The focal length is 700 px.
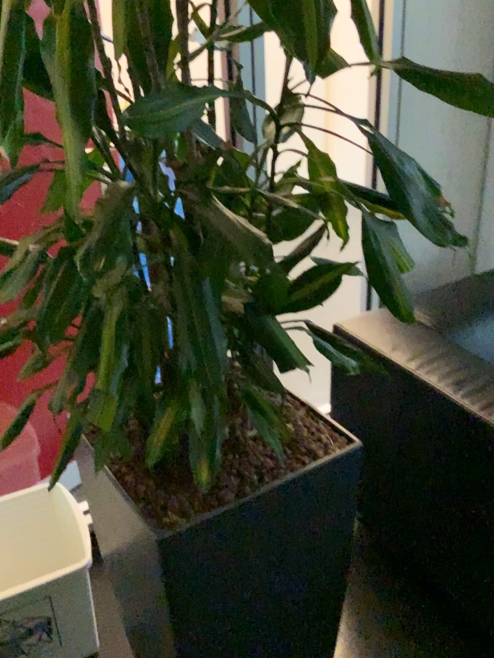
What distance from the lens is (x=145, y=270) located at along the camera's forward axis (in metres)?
1.03

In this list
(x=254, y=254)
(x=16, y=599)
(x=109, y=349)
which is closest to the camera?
(x=254, y=254)

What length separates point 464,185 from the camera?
226 cm

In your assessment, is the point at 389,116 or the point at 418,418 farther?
the point at 389,116

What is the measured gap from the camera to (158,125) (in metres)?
0.82

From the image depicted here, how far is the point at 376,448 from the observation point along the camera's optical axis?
1784 mm

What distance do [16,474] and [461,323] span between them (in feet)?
4.28

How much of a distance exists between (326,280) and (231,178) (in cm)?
21

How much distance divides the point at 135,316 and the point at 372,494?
45.7 inches

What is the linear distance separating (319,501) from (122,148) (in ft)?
2.21

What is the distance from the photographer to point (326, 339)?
103 centimetres

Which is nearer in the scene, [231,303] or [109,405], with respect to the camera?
[109,405]

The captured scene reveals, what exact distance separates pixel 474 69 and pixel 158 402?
1561mm

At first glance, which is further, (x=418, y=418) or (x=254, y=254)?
(x=418, y=418)

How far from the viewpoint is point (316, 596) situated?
1363 mm

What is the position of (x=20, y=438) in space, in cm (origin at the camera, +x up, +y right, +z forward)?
(-31, -64, 198)

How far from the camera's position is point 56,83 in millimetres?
712

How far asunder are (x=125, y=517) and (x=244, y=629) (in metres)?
0.32

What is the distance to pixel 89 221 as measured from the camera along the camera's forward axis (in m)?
0.80

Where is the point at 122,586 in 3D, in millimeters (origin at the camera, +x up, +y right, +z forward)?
(-494, -239, 1350)

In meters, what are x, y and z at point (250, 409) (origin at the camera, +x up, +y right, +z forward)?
(-0.12, 0.01, 1.03)

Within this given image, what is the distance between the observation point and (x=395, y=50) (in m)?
1.99

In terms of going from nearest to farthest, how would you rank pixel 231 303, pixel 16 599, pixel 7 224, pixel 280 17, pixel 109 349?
pixel 280 17 < pixel 109 349 < pixel 231 303 < pixel 16 599 < pixel 7 224
